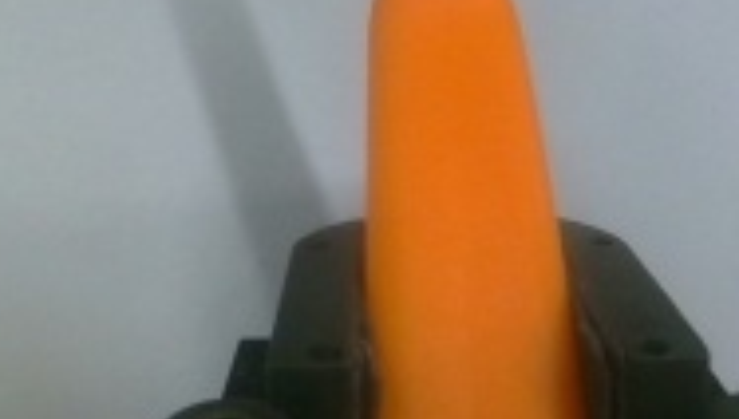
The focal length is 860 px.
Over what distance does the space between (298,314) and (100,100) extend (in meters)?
0.119

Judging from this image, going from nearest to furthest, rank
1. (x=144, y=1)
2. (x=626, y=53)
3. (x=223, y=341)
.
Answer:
(x=223, y=341) < (x=144, y=1) < (x=626, y=53)

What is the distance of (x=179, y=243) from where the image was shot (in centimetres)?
16.7

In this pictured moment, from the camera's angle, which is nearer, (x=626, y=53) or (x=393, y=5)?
(x=393, y=5)

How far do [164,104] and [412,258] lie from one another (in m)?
0.118

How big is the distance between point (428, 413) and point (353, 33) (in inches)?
5.95

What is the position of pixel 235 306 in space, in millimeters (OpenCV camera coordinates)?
(-25, 18, 160)

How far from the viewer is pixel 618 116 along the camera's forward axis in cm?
21.5

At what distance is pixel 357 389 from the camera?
76mm

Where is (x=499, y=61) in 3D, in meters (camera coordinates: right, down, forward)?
(0.014, -0.016, 0.093)

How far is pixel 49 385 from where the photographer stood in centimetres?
14.4

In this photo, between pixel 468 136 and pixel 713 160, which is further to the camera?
pixel 713 160

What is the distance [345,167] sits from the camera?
0.187 meters

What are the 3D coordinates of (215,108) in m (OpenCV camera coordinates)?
(-0.034, -0.022, 0.191)

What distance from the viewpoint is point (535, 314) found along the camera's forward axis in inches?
3.33

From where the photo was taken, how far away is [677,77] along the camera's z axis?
23.0cm

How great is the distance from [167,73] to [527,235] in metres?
0.129

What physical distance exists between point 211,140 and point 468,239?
0.111 metres

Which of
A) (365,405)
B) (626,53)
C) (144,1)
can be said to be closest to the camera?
(365,405)

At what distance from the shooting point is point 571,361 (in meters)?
0.084

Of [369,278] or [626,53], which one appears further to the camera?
[626,53]

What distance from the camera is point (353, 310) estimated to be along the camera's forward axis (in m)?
0.085
